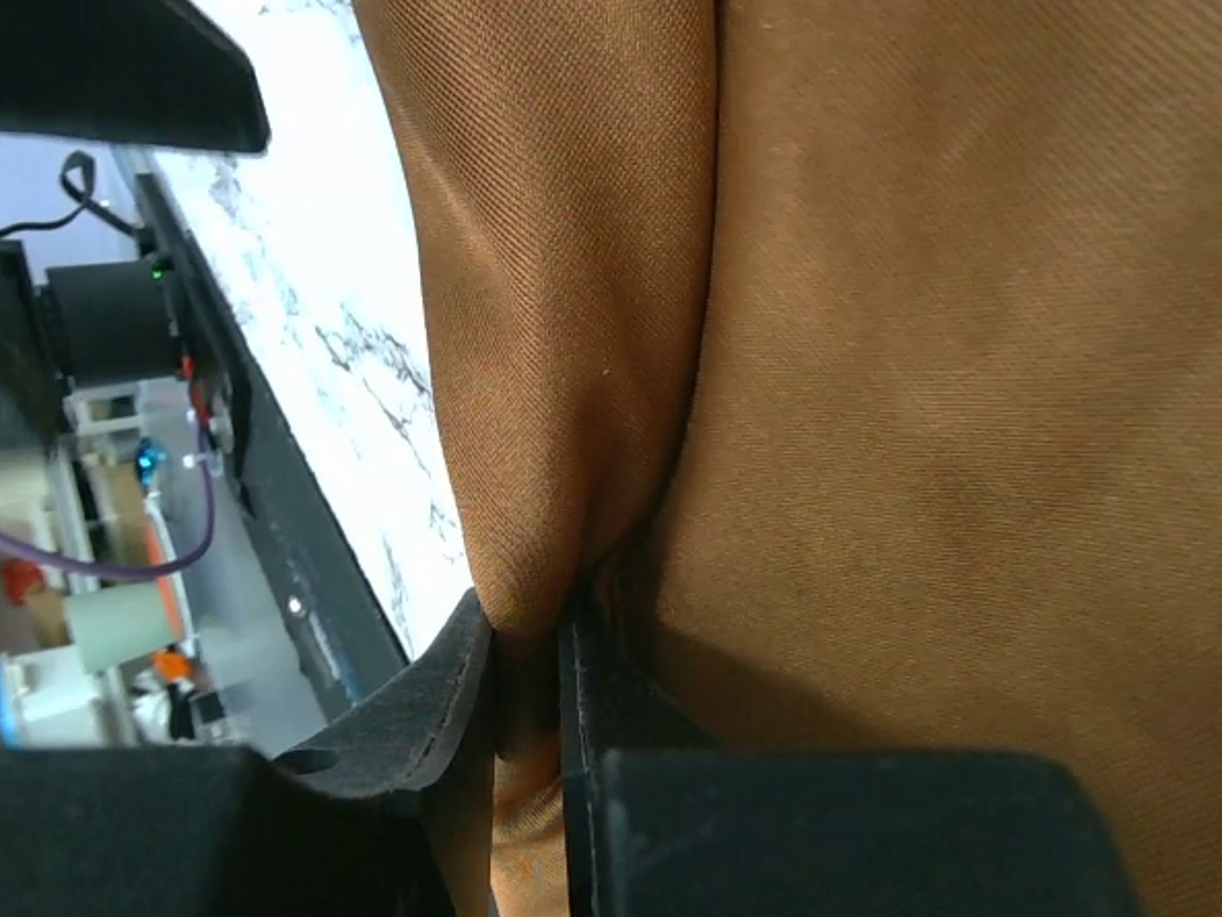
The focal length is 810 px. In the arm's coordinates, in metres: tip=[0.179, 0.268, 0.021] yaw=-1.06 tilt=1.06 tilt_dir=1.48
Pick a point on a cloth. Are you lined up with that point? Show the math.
Cloth: at (825, 297)
Spot straight below the gripper: (548, 601)
Error right in the picture ≈ 0.052 m
Error up in the picture ≈ 0.059 m
Picture right, in the arm's axes = (cos(yaw), sin(yaw)) = (cos(-1.06), sin(-1.06)) = (0.489, -0.872)
Picture up, in the arm's axes = (-sin(yaw), cos(yaw)) = (0.872, 0.489)
Move = error right × picture right + error up × picture up = 0.052 × (0.489, -0.872) + 0.059 × (0.872, 0.489) = (0.077, -0.016) m
New position = tip + move = (0.179, 0.268) + (0.077, -0.016) = (0.256, 0.252) m
Distance to move = √(0.077² + (-0.016)²) = 0.079 m
Lined up (within 0.02 m)? 0.079 ≥ 0.02, so no
